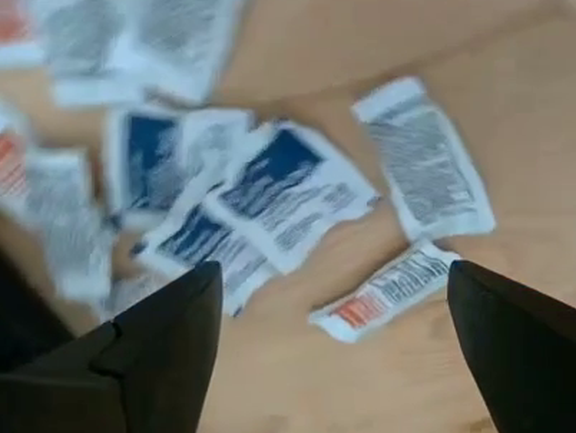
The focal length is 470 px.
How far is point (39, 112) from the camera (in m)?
0.15
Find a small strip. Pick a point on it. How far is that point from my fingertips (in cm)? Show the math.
Where the fingertips would meet: pixel (333, 276), depth ≈ 11.0 cm
Small strip: pixel (386, 290), depth ≈ 17.9 cm
Forward = object depth − fingertip depth = 17.9 − 11.0 = 6.9 cm
Right of the fingertips ≈ 2.7 cm
Down from the fingertips ≈ 1.7 cm
Distance = √(forward² + right² + down²) = √(6.9² + 2.7² + 1.7²) = 7.6 cm
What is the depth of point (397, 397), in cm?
21.4
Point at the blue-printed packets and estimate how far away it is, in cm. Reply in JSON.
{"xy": [257, 198], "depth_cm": 15.9}
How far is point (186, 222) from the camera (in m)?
0.16
